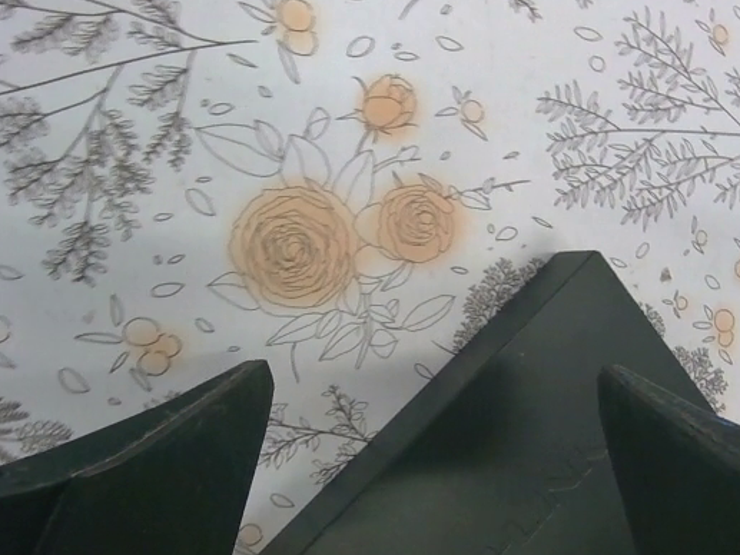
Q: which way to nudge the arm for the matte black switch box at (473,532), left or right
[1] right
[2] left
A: [1]
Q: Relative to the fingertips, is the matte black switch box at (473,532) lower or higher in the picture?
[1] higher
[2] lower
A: [2]
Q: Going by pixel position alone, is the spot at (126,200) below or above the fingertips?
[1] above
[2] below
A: [1]
